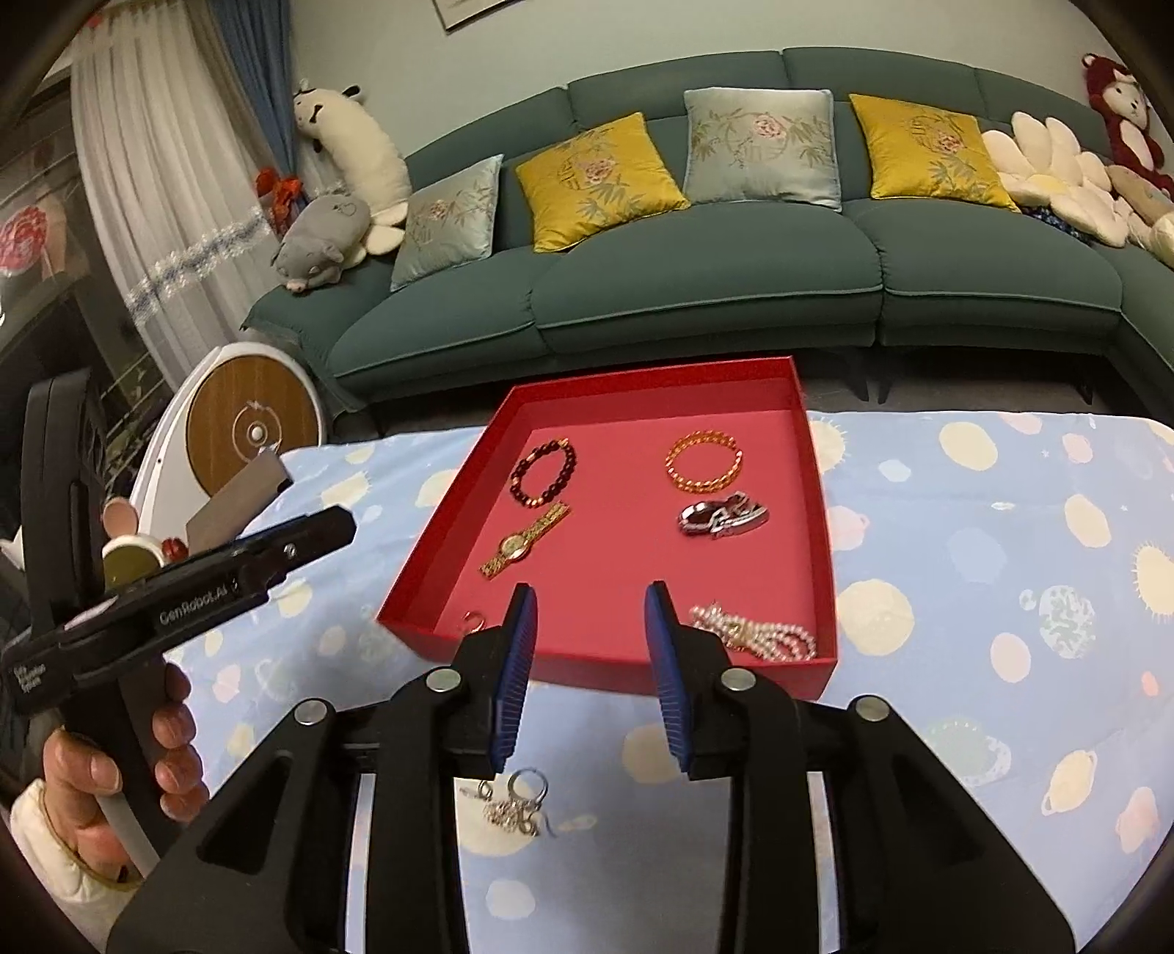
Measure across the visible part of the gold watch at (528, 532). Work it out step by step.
Actual size ≈ 7.7 cm
Edges: (485, 576), (559, 502)
Apparent size = sqrt((559 - 485)^2 + (576 - 502)^2) = 105 px
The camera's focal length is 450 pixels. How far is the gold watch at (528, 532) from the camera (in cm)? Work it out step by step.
Distance from the camera = focal length * actual size / apparent size = 450 * 7.7 / 105 = 33.0 cm
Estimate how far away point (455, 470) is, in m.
0.418
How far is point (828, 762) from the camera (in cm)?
6.1
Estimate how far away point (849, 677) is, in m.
0.180
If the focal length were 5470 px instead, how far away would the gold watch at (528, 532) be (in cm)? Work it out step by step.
Distance from the camera = focal length * actual size / apparent size = 5470 * 7.7 / 105 = 401.1 cm
